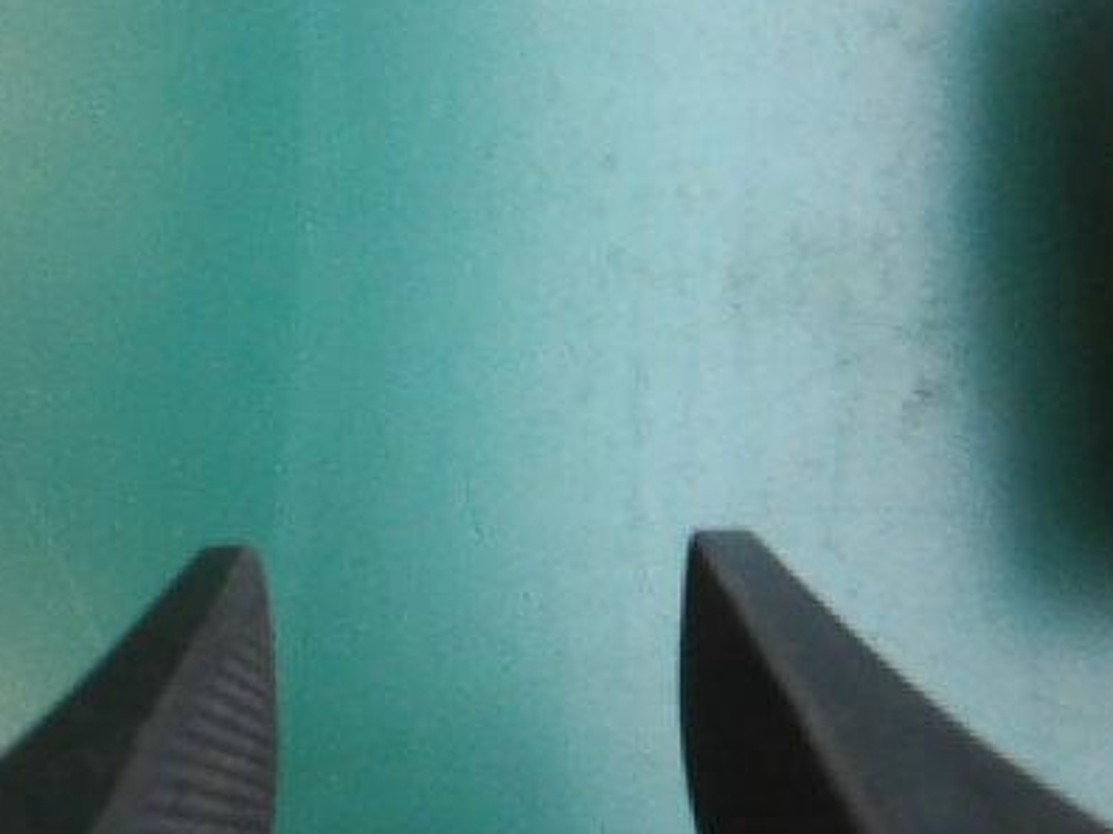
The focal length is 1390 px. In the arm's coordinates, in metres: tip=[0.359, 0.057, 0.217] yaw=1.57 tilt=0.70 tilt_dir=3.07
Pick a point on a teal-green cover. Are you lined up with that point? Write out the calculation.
Teal-green cover: pixel (560, 94)
Spot straight below the gripper: (433, 707)
Error right in the image ≈ 0.030 m
Error up in the image ≈ 0.128 m
Image right, in the arm's axes = (cos(yaw), sin(yaw)) = (cos(1.57), sin(1.57)) = (0.001, 1.000)
Image up, in the arm's axes = (-sin(yaw), cos(yaw)) = (-1.000, 0.001)
Move = error right × image right + error up × image up = 0.030 × (0.001, 1.000) + 0.128 × (-1.000, 0.001) = (-0.128, 0.030) m
New position = tip + move = (0.359, 0.057) + (-0.128, 0.030) = (0.231, 0.087) m
Length of the move = √((-0.128)² + 0.030²) = 0.131 m
Lined up (within 0.02 m)? 0.131 ≥ 0.02, so no
